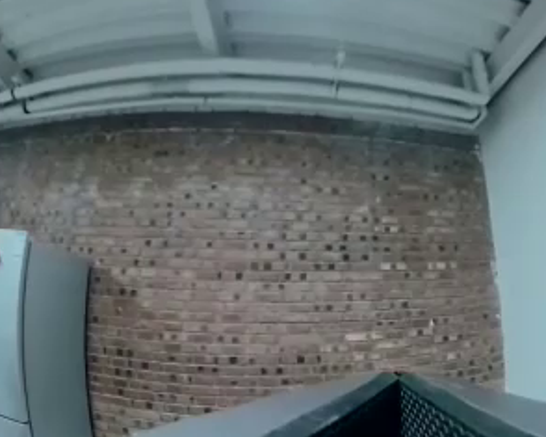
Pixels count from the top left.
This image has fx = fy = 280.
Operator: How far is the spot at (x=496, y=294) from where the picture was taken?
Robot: Around 1.355 m.
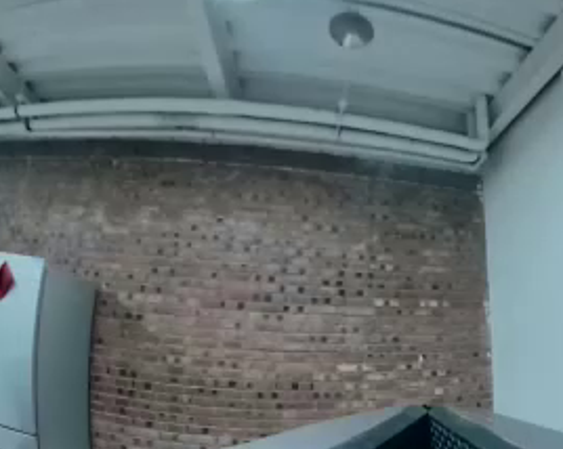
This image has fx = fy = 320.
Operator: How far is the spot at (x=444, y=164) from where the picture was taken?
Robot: Around 2.036 m.
